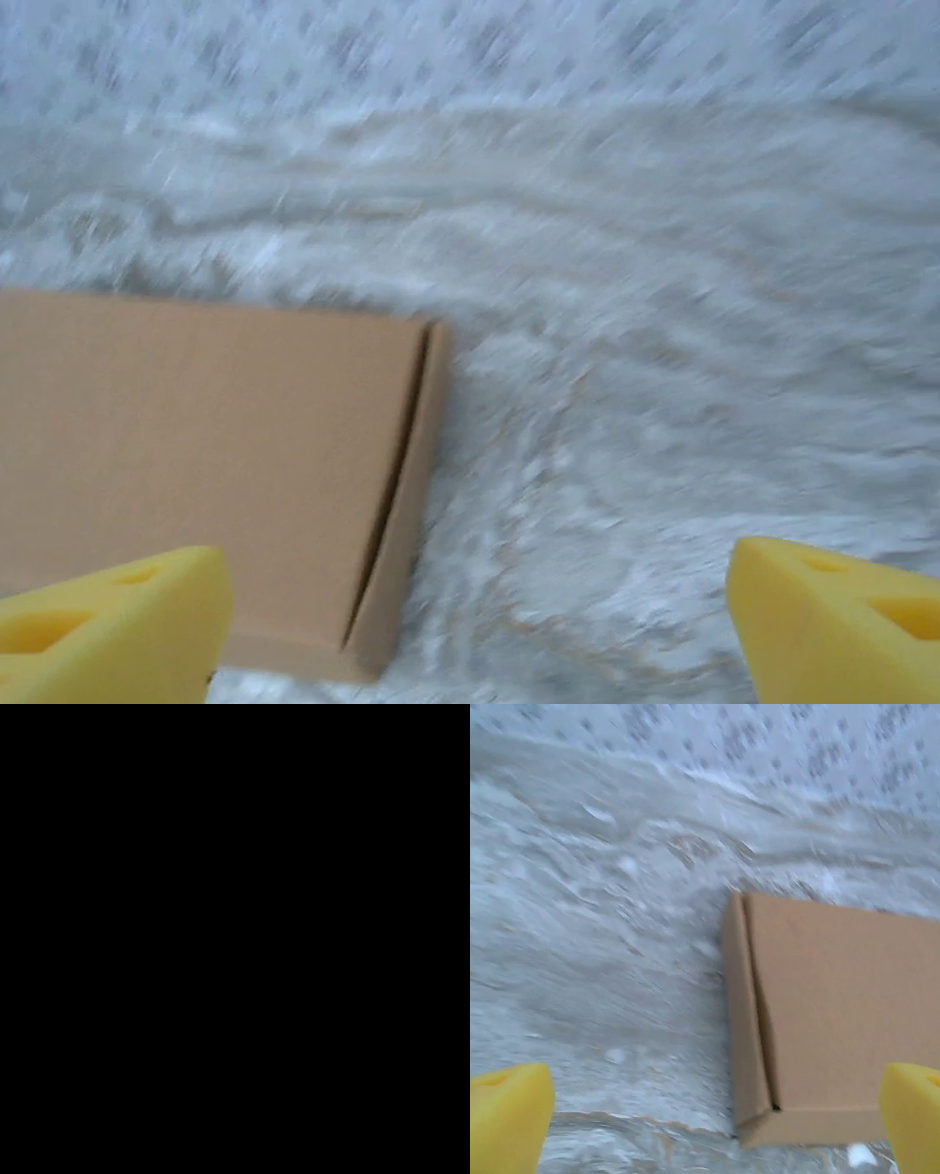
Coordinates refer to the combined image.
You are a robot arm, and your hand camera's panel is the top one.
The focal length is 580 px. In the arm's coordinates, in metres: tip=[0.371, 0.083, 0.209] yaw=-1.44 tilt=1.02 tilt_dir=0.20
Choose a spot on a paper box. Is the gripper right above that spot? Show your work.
Paper box: pixel (192, 486)
Spot straight below the gripper: (529, 667)
Gap right in the image ≈ -0.144 m
Gap up in the image ≈ 0.070 m
Image right, in the arm's axes = (cos(yaw), sin(yaw)) = (cos(-1.44), sin(-1.44)) = (0.130, -0.991)
Image up, in the arm's axes = (-sin(yaw), cos(yaw)) = (0.991, 0.130)
Move = gap right × image right + gap up × image up = -0.144 × (0.130, -0.991) + 0.070 × (0.991, 0.130) = (0.051, 0.152) m
Goal = tip + move = (0.371, 0.083) + (0.051, 0.152) = (0.422, 0.235) m
Length of the move = √(0.051² + 0.152²) = 0.160 m
Lined up (within 0.02 m)? 0.160 ≥ 0.02, so no
